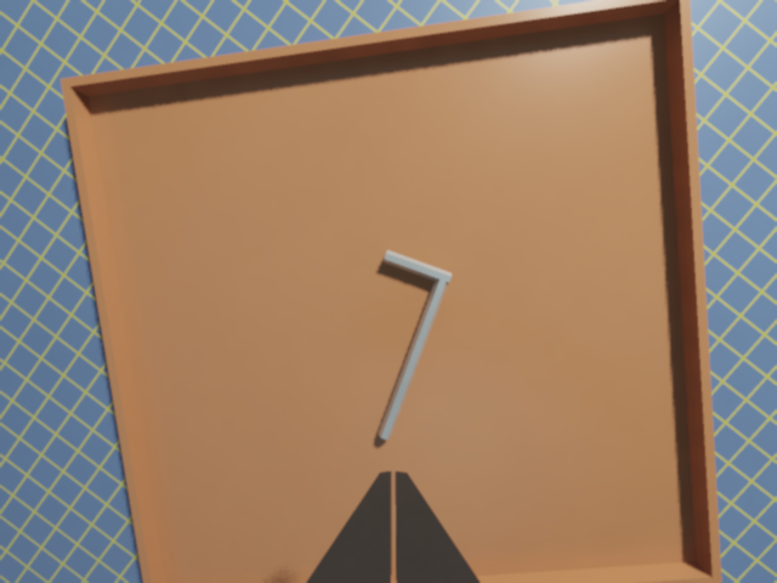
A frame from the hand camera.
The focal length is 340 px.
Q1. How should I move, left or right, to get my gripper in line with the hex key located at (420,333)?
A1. Hmm, right.

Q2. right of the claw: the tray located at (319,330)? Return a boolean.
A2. false

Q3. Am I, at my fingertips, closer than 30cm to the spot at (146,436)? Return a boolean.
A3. true

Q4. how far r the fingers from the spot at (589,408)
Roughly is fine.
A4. About 12cm straight-line.

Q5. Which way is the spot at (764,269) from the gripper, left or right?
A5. Right for the spot at (764,269).

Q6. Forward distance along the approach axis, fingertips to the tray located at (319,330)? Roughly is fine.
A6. That'd be 7cm.

